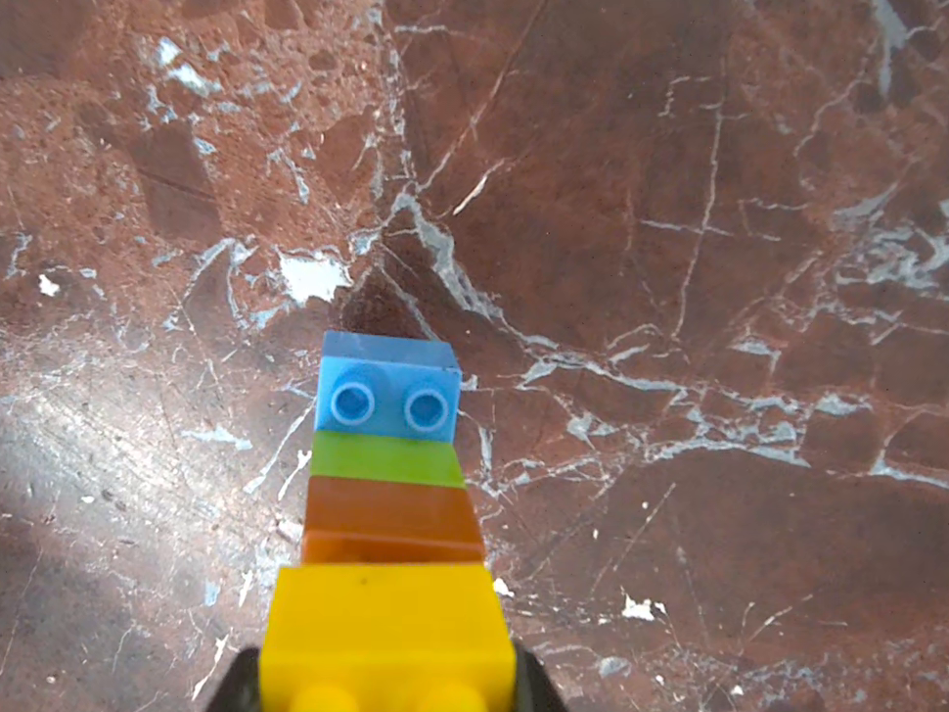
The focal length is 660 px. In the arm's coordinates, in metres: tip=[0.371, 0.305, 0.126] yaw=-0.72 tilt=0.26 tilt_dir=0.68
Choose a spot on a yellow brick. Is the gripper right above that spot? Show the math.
Yellow brick: at (385, 660)
Where the gripper would land: (386, 677)
Gap right in the image ≈ -0.001 m
Gap up in the image ≈ 0.011 m
Image right, in the arm's axes = (cos(yaw), sin(yaw)) = (cos(-0.72), sin(-0.72)) = (0.752, -0.659)
Image up, in the arm's axes = (-sin(yaw), cos(yaw)) = (0.659, 0.752)
Move = gap right · image right + gap up · image up = -0.001 · (0.752, -0.659) + 0.011 · (0.659, 0.752) = (0.006, 0.009) m
Goal = tip + move = (0.371, 0.305) + (0.006, 0.009) = (0.377, 0.314) m
Distance to move = √(0.006² + 0.009²) = 0.011 m
Lined up (within 0.02 m)? 0.011 < 0.02, so yes
